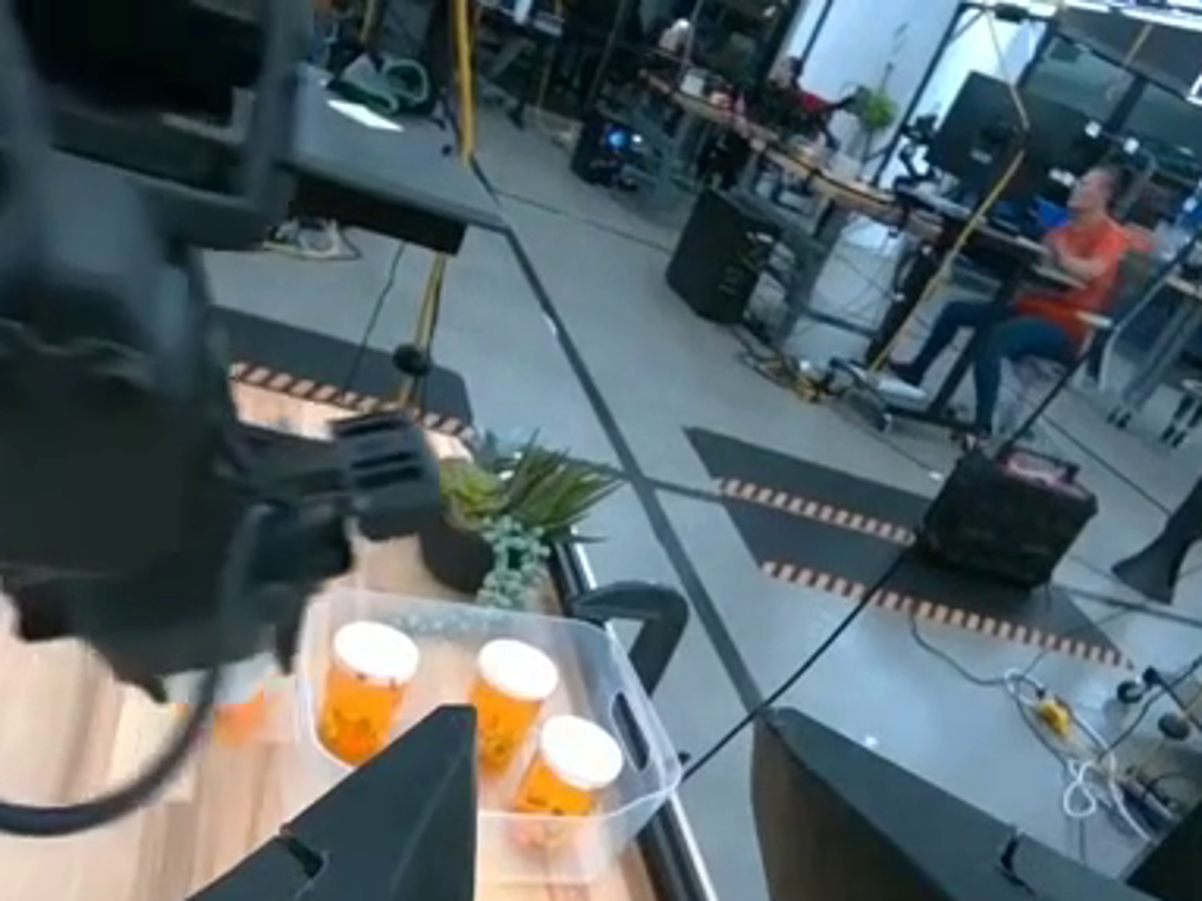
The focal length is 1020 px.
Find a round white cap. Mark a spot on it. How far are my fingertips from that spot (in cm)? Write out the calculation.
Where the fingertips would meet: at (630, 745), depth ~ 10.9 cm
Round white cap: at (516, 663), depth ~ 58.0 cm
Ahead = object depth - fingertip depth = 58.0 - 10.9 = 47.1 cm
Right of the fingertips ~ -1.9 cm
Down from the fingertips ~ 3.4 cm
Distance = sqrt(ahead**2 + right**2 + down**2) = sqrt(47.1**2 + (-1.9)**2 + 3.4**2) = 47.3 cm
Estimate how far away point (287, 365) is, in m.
2.923
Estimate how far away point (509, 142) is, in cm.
640.0
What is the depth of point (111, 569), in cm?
23.8
